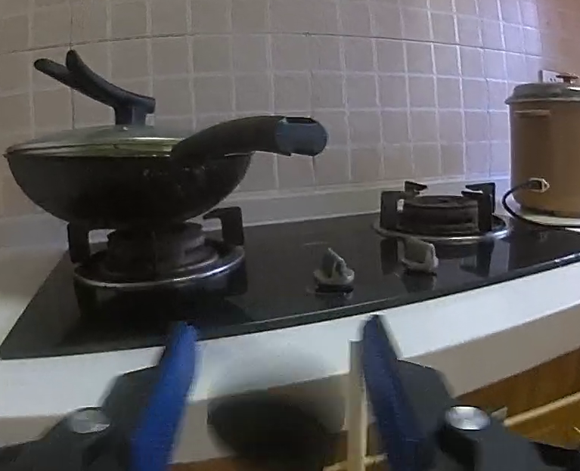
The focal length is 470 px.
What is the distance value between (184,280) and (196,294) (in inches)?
1.57

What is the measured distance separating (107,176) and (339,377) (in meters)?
0.286

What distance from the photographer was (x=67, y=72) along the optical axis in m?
0.426

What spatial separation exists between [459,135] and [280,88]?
431 mm

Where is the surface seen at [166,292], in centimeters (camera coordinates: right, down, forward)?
(-12.8, 5.9, 47.1)

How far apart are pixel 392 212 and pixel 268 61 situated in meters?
0.392

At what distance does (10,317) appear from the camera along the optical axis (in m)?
0.404

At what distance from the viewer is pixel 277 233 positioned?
70.7 centimetres

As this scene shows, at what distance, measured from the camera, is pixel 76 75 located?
427mm

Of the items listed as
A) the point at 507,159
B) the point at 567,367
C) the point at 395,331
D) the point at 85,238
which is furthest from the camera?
the point at 507,159

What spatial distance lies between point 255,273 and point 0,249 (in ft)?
1.678

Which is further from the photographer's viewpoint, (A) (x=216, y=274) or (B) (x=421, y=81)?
(B) (x=421, y=81)

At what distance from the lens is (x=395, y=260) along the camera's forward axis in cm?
53.4

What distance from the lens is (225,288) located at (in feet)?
1.554

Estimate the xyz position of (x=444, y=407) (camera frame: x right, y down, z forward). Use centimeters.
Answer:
(3.0, 3.4, 8.3)

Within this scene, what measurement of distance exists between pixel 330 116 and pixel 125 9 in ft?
1.464

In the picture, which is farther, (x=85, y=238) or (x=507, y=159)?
(x=507, y=159)

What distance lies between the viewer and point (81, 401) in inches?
10.57

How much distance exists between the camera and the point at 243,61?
82.4cm

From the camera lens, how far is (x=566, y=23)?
105.1 centimetres

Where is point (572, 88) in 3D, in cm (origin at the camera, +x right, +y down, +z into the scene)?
(51.0, -26.0, 69.8)

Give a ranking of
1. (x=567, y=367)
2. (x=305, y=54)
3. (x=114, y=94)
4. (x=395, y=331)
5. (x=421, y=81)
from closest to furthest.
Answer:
(x=395, y=331)
(x=567, y=367)
(x=114, y=94)
(x=305, y=54)
(x=421, y=81)

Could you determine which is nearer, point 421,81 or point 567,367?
point 567,367
